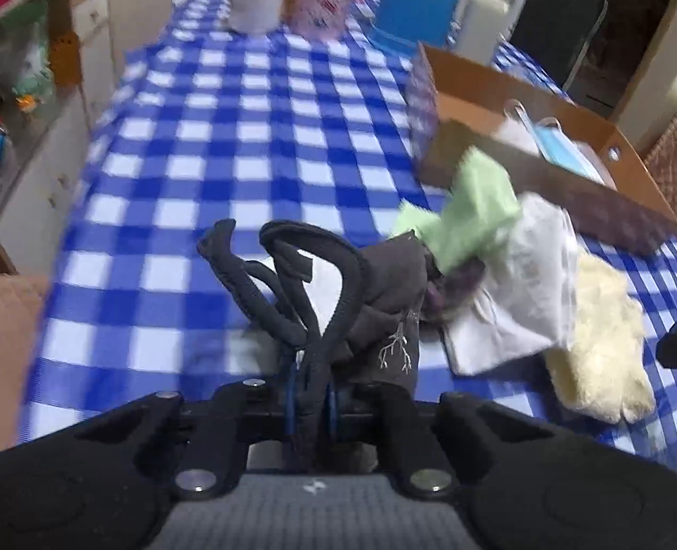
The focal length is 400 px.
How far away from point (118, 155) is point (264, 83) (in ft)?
0.631

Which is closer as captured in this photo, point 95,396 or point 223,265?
point 223,265

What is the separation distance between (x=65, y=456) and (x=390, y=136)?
396 millimetres

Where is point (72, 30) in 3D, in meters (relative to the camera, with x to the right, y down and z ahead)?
(-0.695, -0.652, 0.738)

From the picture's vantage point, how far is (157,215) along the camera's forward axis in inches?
10.57

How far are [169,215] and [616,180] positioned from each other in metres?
0.576

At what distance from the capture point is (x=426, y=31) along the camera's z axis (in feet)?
1.729

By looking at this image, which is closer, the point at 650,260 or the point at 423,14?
the point at 650,260

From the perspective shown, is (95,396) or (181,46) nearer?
(95,396)

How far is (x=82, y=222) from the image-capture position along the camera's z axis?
249 mm

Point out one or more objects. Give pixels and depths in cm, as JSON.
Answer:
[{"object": "checked cloth", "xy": [218, 143], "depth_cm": 33.2}, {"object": "cardboard tray", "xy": [540, 185], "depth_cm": 33.6}, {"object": "green cloth", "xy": [478, 207], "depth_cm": 22.6}, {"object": "blue mask", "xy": [567, 145], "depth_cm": 46.0}, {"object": "grey pouch", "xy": [387, 303], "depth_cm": 14.4}, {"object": "cream towel", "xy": [604, 346], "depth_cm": 23.1}]

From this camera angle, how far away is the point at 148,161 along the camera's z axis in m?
0.301

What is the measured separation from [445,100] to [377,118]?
0.428 feet

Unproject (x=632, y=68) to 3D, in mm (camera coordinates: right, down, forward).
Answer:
(2960, -2004, 2772)

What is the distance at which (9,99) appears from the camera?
71.4cm

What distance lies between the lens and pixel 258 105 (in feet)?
1.250

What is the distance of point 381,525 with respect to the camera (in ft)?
0.170

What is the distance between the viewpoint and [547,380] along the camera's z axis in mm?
254
